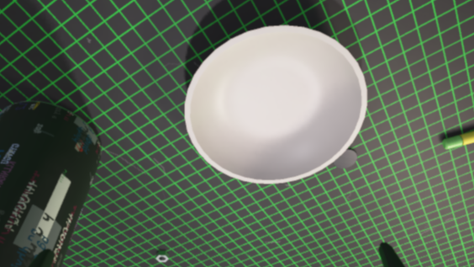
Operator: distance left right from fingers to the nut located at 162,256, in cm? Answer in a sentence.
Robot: The lateral move that lines the hand up with the nut located at 162,256 is 6.6 centimeters to the left.
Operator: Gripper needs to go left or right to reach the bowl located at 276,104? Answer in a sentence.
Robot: To grasp the bowl located at 276,104, the jaws have to slide right.
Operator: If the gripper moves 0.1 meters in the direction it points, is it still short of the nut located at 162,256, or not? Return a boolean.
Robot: True
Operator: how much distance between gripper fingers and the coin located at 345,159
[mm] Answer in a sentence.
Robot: Right now, the coin located at 345,159 is 199 millimeters from the gripper tips.
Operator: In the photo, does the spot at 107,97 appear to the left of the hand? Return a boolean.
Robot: True
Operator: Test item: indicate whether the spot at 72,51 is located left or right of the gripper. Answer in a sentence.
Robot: The spot at 72,51 lies to the gripper's left.
